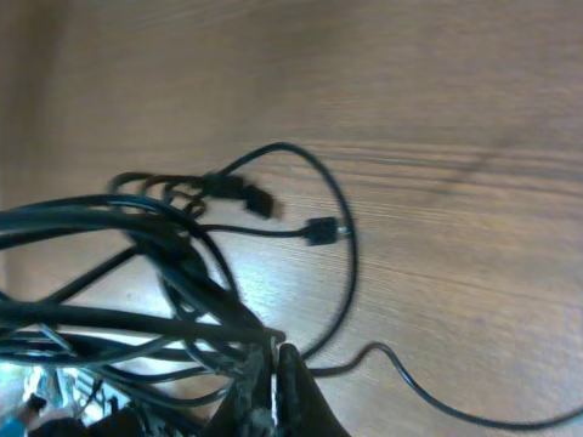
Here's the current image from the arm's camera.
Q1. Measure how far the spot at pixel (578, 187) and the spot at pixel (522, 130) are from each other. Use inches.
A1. Approx. 2 in

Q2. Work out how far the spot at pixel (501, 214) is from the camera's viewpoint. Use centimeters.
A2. Approx. 28 cm

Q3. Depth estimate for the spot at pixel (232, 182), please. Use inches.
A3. Approx. 17 in

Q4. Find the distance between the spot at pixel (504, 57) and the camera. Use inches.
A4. Approx. 11 in

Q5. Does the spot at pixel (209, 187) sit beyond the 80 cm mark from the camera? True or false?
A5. False

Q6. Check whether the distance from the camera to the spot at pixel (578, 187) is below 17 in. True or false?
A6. True

